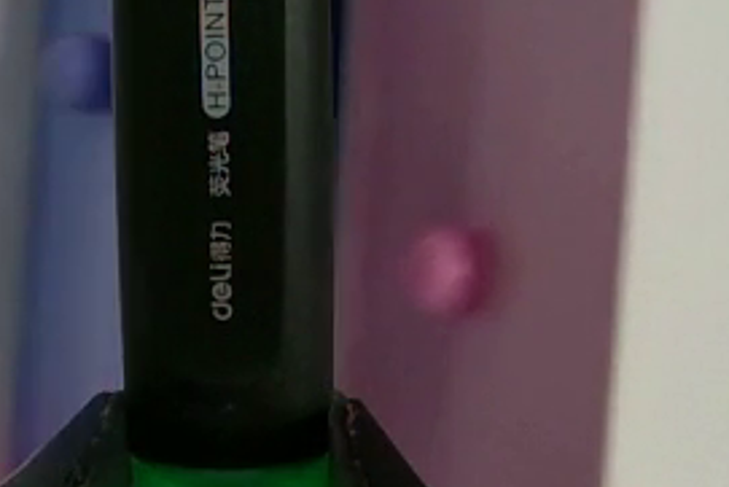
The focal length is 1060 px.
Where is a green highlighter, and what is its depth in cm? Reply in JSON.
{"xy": [224, 49], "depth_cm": 12.4}
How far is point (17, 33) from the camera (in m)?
0.280
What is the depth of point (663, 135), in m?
0.187
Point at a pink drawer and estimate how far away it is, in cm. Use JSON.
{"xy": [499, 1], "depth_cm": 20.2}
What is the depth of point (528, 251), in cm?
19.7
